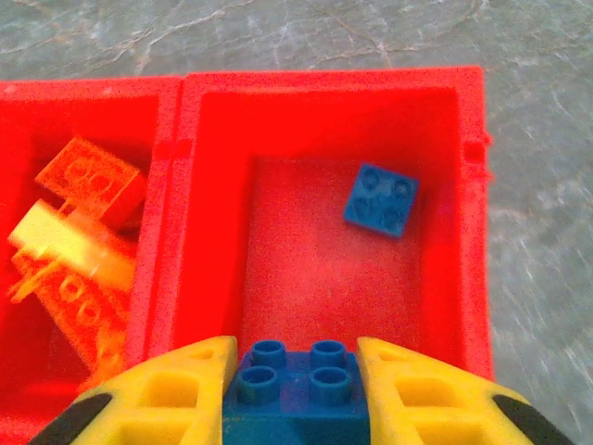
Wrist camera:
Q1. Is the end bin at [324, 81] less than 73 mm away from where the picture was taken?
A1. no

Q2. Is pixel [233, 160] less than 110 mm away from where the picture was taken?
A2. no

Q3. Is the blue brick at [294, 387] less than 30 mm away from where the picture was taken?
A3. no

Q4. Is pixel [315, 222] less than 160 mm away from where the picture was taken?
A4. no

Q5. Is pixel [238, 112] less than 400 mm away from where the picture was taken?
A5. yes

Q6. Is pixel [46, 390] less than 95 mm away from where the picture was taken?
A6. no

